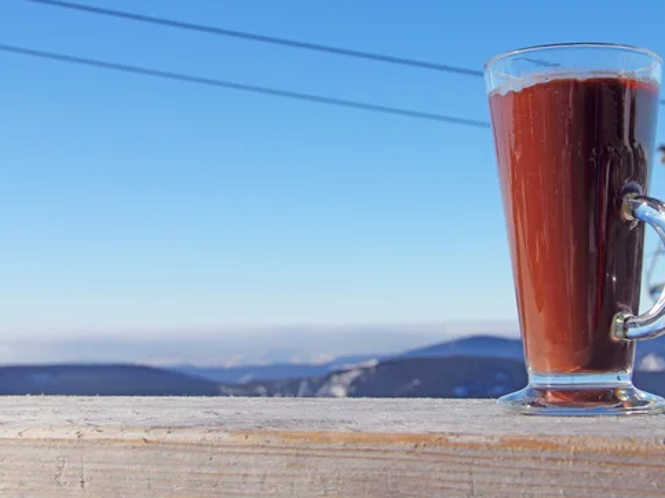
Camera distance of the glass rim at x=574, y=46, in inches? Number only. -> 23.4
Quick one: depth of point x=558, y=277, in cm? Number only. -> 58.9
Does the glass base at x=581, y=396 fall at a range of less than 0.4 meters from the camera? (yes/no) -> no
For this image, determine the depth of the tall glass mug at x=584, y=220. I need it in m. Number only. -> 0.585
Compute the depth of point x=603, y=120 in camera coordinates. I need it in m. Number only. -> 0.590
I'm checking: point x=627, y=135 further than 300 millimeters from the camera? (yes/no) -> yes
